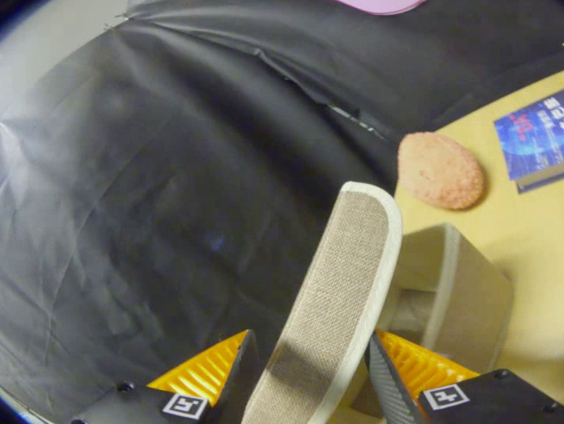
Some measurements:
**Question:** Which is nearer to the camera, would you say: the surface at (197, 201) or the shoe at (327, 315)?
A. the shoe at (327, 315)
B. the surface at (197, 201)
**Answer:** A. the shoe at (327, 315)

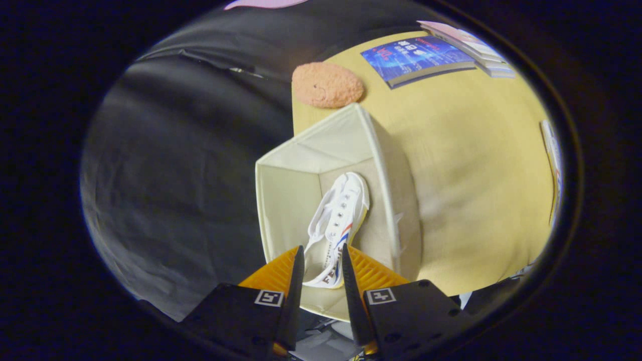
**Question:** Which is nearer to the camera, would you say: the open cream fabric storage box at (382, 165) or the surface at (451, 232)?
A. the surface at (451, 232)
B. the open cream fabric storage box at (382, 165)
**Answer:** B. the open cream fabric storage box at (382, 165)

